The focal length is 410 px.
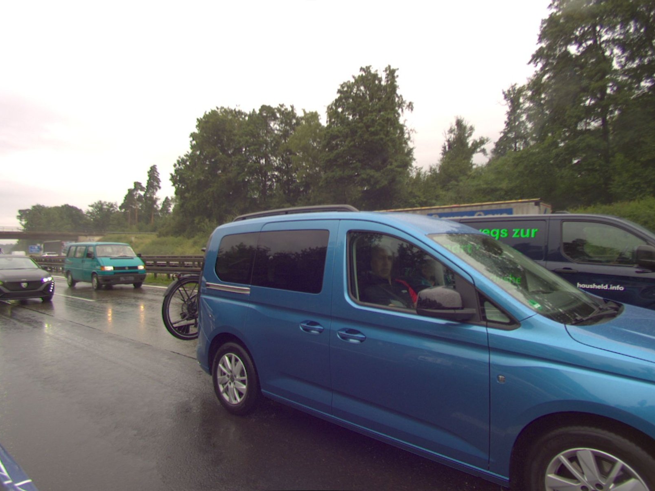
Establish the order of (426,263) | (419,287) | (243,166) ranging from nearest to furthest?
(426,263) < (419,287) < (243,166)

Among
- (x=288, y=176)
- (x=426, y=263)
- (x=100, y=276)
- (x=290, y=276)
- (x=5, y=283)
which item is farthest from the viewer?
(x=288, y=176)

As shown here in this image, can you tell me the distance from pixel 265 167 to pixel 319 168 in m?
12.2

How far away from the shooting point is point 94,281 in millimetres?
15707

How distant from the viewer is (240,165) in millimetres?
68571

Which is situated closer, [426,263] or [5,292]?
[426,263]

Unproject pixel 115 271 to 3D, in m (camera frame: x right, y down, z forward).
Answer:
(-8.55, 1.00, 16.21)

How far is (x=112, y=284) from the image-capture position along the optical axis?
16160mm

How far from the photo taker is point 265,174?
7341 centimetres

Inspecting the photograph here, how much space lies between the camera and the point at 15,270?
39.1 ft

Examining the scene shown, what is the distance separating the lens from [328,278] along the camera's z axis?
3237mm

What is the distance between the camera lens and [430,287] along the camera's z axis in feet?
12.5

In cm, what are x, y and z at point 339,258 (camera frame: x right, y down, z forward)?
(10, 10, 333)

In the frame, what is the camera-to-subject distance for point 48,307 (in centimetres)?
1127

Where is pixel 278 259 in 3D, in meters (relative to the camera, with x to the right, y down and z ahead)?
(-0.38, 0.11, 3.16)

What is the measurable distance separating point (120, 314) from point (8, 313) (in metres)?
5.07

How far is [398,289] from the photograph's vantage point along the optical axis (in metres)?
3.84

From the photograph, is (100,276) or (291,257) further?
(100,276)

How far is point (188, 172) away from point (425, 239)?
82.4 metres

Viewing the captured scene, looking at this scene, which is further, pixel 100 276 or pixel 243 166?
pixel 243 166

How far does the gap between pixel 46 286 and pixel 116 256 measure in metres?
5.41

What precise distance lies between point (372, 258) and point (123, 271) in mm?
15865

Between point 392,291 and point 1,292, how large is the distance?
12.3 m
